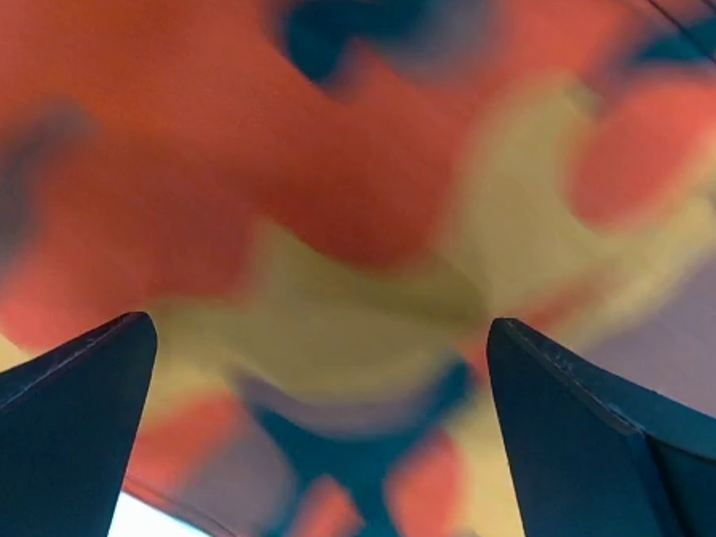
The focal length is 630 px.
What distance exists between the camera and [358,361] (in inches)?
6.54

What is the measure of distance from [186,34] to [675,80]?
103 millimetres

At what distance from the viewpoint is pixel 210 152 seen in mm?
134

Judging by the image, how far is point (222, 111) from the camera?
0.131 meters

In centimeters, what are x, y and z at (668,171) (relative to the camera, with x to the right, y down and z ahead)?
(7.1, -2.2, 14.4)

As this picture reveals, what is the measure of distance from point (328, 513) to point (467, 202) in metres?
0.107

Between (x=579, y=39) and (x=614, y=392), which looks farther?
(x=579, y=39)

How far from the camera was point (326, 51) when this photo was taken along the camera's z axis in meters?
0.128

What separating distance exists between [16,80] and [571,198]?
0.123 m

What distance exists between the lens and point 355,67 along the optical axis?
0.130 meters

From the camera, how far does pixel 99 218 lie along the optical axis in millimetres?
140

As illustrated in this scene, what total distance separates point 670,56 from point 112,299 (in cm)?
13.7

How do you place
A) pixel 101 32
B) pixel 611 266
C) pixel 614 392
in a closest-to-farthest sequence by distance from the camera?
pixel 614 392
pixel 101 32
pixel 611 266

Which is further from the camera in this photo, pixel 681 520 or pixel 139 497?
pixel 139 497

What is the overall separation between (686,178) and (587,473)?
0.085m

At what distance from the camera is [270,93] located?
13.1cm

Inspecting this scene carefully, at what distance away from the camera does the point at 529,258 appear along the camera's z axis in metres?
0.153

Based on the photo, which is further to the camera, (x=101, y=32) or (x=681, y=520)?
(x=101, y=32)

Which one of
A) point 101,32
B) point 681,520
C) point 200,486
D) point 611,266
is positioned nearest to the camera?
point 681,520

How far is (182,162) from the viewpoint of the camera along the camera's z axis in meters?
0.135

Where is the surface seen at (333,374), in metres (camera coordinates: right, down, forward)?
(-0.007, 0.028, 0.168)

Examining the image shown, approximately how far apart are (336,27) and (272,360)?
0.084m

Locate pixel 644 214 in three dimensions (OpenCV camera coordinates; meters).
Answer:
(0.068, -0.013, 0.149)
